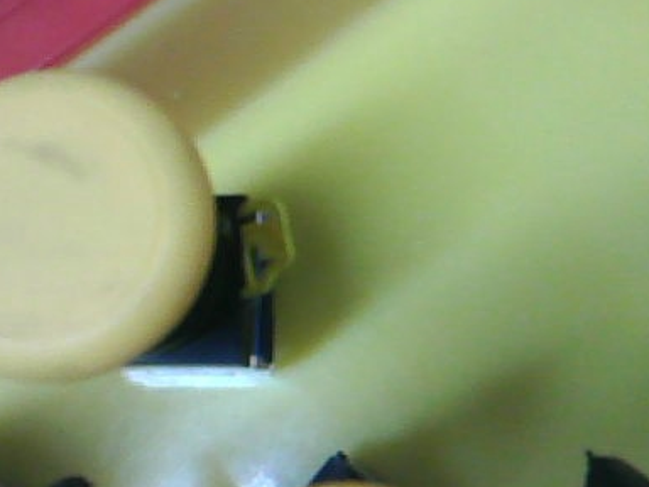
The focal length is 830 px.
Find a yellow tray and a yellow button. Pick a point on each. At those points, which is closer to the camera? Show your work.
Yellow tray: at (567, 151), depth ≈ 17.3 cm
Yellow button: at (56, 224), depth ≈ 9.7 cm
Depths: 9.7 < 17.3
Closer to the camera: yellow button
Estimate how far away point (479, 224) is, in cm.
17.2
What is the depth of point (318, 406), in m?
0.167
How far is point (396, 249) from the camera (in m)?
0.172
